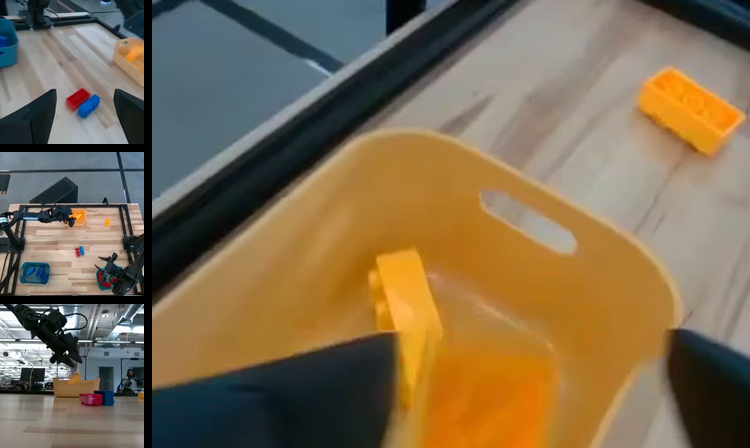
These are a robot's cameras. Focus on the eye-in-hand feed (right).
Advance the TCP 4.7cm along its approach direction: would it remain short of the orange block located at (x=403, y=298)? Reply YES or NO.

YES

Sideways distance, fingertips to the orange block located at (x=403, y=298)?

Estimate: 0.05m left.

